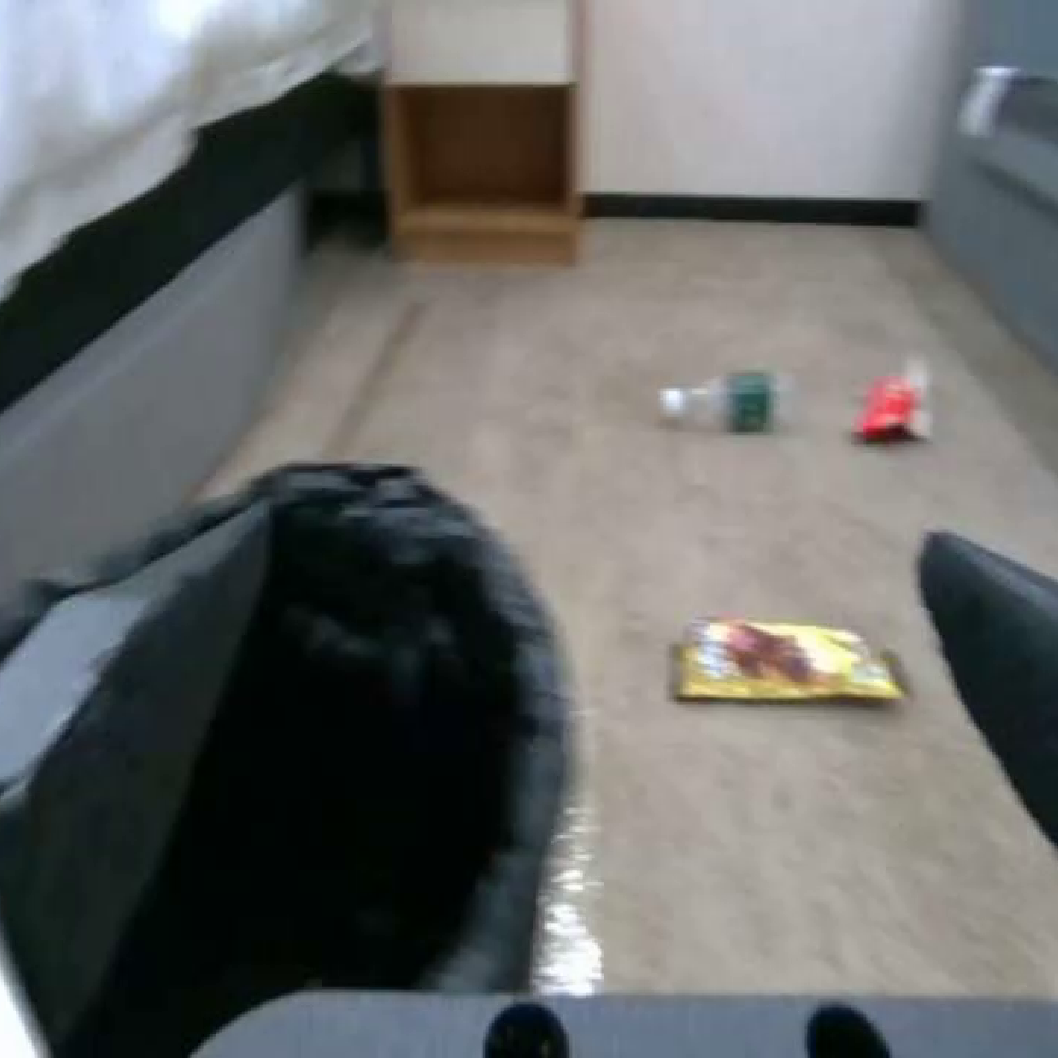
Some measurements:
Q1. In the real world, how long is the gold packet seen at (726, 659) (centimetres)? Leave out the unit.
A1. 21.3

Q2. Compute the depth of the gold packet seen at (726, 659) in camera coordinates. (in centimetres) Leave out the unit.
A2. 68.9

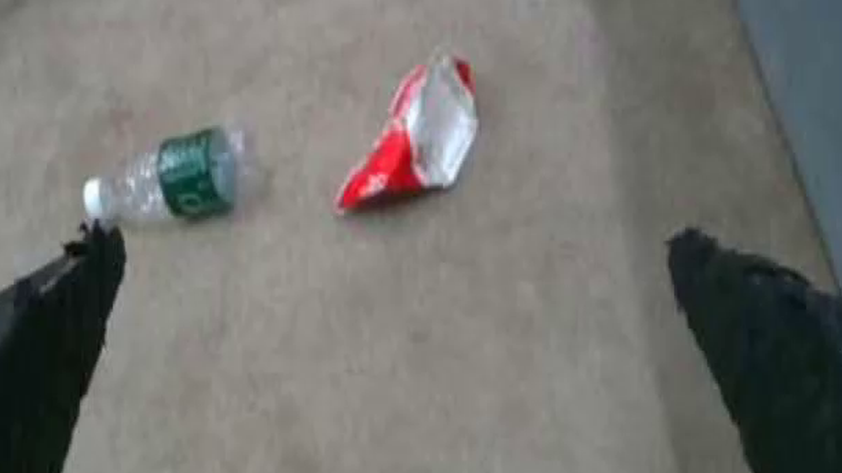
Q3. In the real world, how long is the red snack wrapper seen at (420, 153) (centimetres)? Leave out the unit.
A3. 13.5

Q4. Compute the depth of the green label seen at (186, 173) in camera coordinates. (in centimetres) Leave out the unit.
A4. 62.7

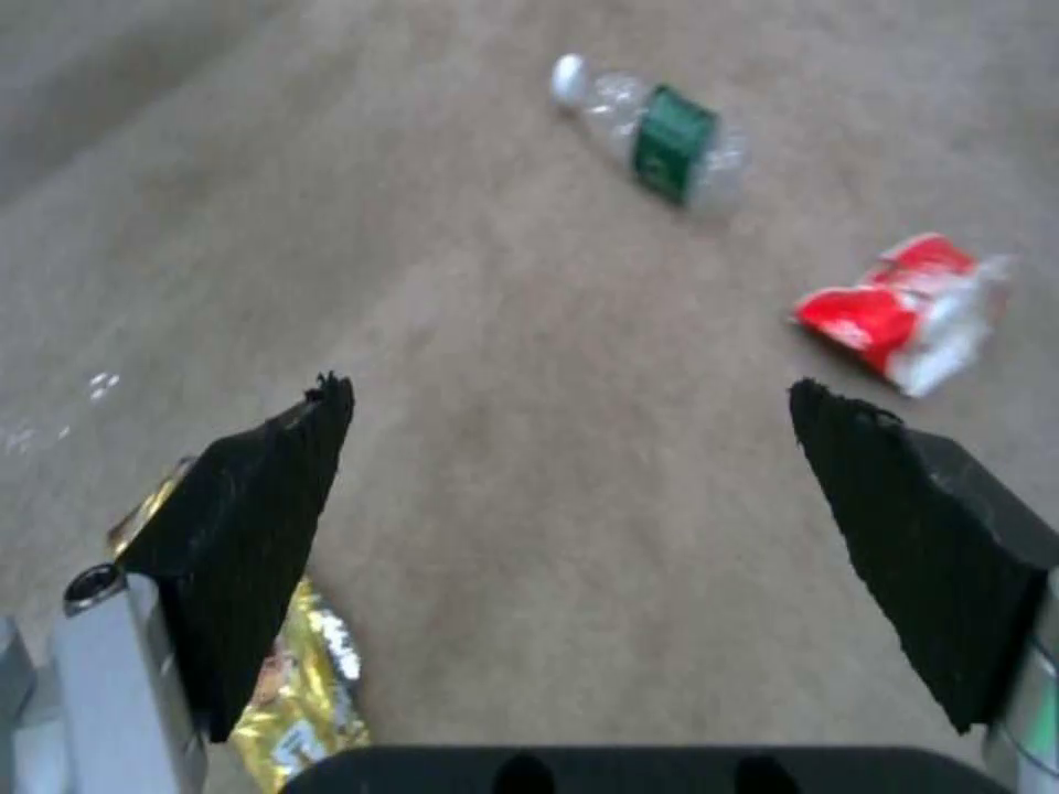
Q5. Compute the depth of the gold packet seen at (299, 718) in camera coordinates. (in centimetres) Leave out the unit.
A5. 30.0

